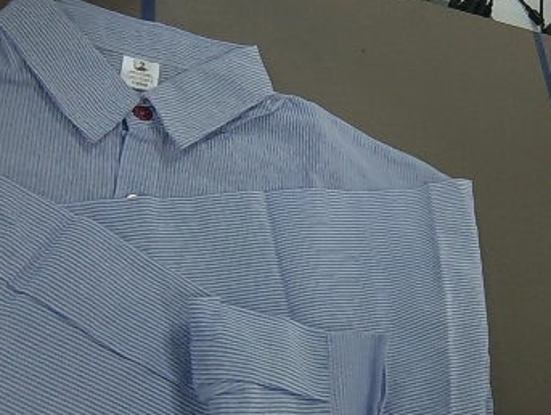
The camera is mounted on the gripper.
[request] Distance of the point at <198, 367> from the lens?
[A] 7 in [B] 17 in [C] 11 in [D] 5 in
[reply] [B] 17 in
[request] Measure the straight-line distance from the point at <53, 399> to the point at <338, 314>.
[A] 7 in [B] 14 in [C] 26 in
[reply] [A] 7 in
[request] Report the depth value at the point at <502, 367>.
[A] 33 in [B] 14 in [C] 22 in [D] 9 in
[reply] [C] 22 in
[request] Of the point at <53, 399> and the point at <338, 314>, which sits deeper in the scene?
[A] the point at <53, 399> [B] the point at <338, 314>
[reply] [B] the point at <338, 314>
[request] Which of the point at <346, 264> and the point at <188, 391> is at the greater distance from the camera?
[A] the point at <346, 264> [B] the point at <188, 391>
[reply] [A] the point at <346, 264>
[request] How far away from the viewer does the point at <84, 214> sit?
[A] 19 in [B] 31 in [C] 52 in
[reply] [A] 19 in
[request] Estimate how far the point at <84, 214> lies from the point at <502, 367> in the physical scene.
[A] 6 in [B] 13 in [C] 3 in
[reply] [B] 13 in
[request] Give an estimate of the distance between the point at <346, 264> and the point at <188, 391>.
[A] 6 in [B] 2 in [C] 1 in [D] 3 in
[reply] [A] 6 in
